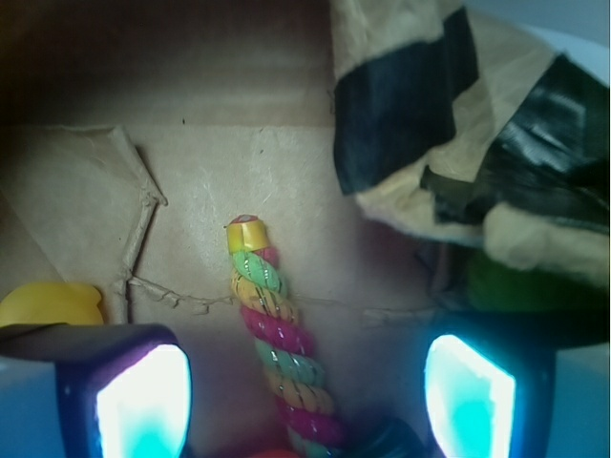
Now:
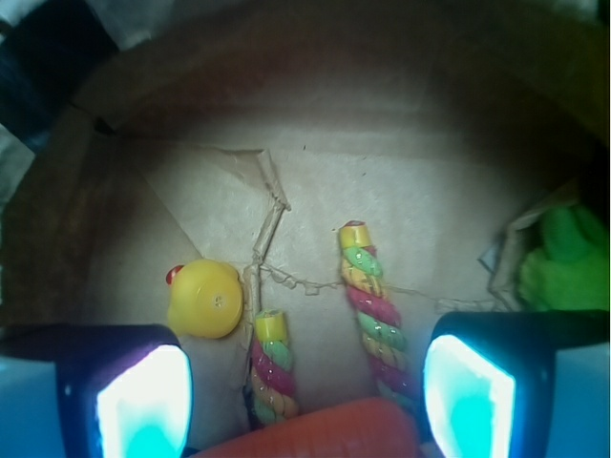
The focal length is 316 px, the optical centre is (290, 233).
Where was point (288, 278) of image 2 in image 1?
[167, 294]
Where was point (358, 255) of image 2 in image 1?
[245, 262]
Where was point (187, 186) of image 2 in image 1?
[38, 182]
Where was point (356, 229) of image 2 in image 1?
[245, 227]
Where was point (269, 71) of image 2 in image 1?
[122, 21]
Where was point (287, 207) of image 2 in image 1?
[162, 201]
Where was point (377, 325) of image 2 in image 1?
[274, 356]
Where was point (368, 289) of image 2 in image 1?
[260, 308]
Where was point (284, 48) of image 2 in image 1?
out of view
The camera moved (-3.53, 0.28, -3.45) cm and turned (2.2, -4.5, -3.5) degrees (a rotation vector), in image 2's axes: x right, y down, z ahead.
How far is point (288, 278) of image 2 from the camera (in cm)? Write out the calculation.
In image 1: (167, 294)
Lens distortion: small
With the camera's turn undone = (167, 294) rotated by (-2.2, 4.5, 3.5) degrees = (190, 298)
Shift in x = 190 - 288 = -98 px
Pixels from centre = 190 - 290 = -100 px
Depth = (focal length * move right - pixels from centre * move ahead) / shift = (316 * (-3.53) - (-100) * (-3.45)) / (-98) = (-1115.48 - 345) / (-98) = -1460.48 / (-98) = 14.9 cm
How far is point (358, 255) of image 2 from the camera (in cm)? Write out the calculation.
In image 1: (245, 262)
Lens distortion: small
With the camera's turn undone = (245, 262) rotated by (-2.2, 4.5, 3.5) degrees = (268, 272)
Shift in x = 268 - 358 = -90 px
Pixels from centre = 268 - 290 = -22 px
Depth = (focal length * move right - pixels from centre * move ahead) / shift = (316 * (-3.53) - (-22) * (-3.45)) / (-90) = (-1115.48 - 75.9) / (-90) = -1191.38 / (-90) = 13.2 cm
